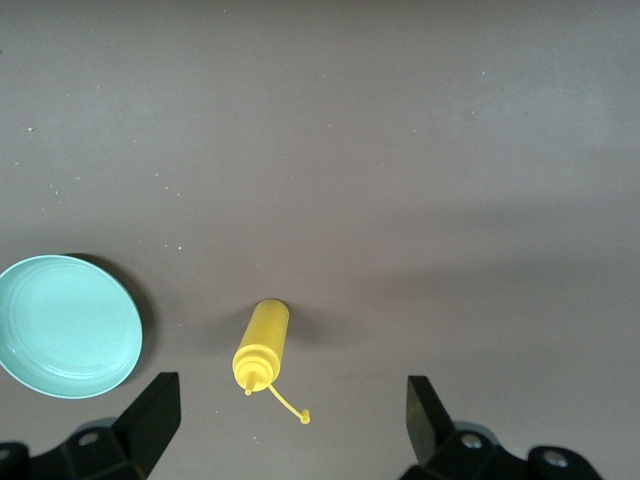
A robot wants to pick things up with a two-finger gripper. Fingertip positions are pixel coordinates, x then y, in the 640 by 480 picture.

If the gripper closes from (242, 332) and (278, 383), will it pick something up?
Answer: Yes

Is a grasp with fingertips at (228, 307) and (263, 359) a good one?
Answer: No

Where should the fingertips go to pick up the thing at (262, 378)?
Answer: [[221, 359], [293, 358]]

